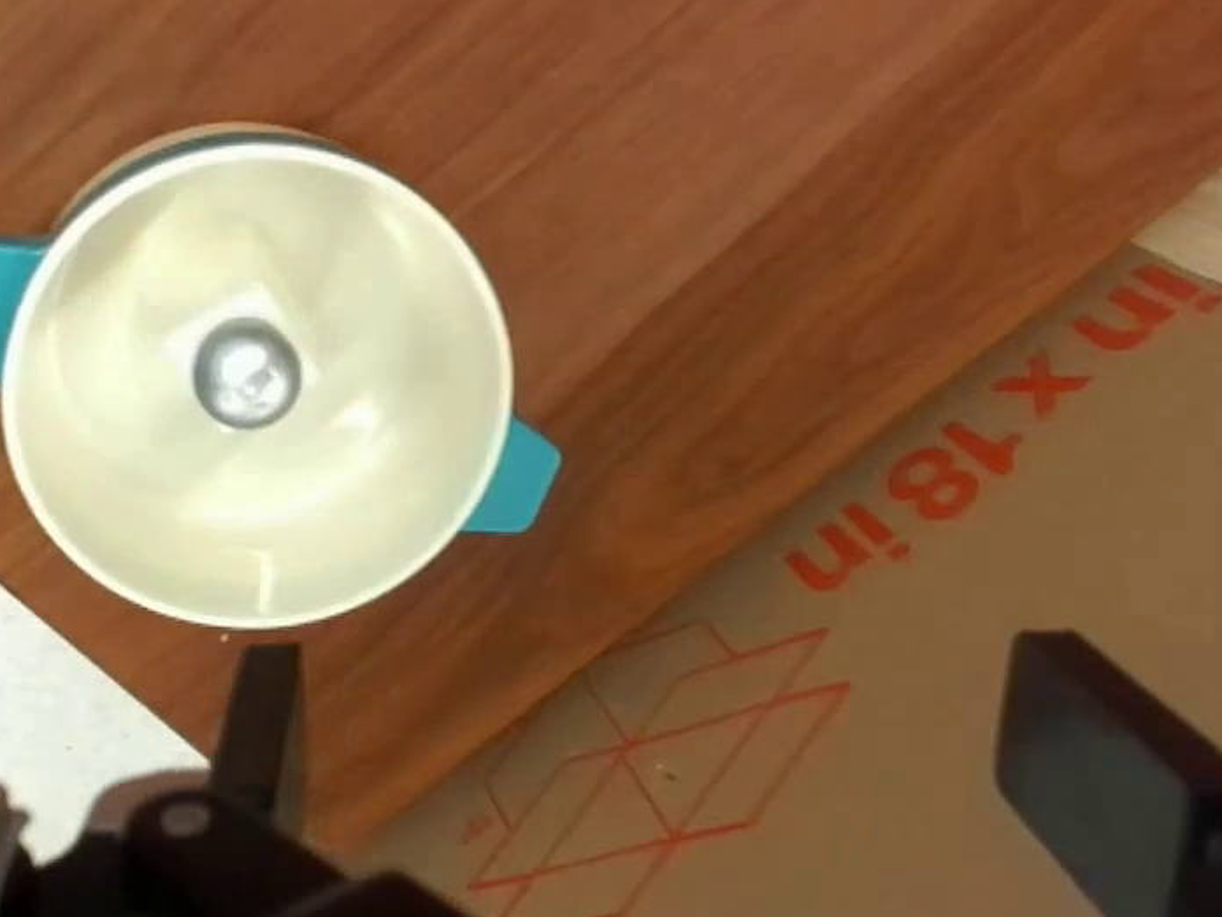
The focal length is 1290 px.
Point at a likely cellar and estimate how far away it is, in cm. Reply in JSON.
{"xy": [250, 371], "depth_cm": 28.8}
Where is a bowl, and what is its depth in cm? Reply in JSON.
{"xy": [129, 512], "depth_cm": 36.2}
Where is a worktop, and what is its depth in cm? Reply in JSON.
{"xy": [885, 88], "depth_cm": 38.2}
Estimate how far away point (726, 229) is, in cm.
39.1
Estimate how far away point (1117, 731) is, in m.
0.14
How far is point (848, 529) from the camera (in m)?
0.43
